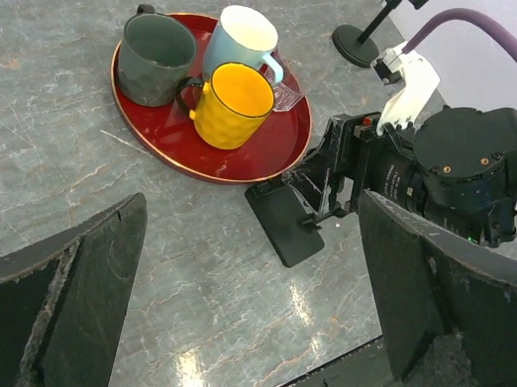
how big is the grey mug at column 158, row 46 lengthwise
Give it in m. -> 0.116 m
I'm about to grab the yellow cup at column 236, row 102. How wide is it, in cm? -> 11.0 cm
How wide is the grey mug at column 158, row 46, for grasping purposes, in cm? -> 8.0 cm
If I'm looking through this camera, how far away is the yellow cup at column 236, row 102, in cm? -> 47.4 cm
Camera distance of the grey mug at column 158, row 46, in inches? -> 20.2 in
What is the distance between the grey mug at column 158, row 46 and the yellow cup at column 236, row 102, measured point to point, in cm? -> 13.7 cm
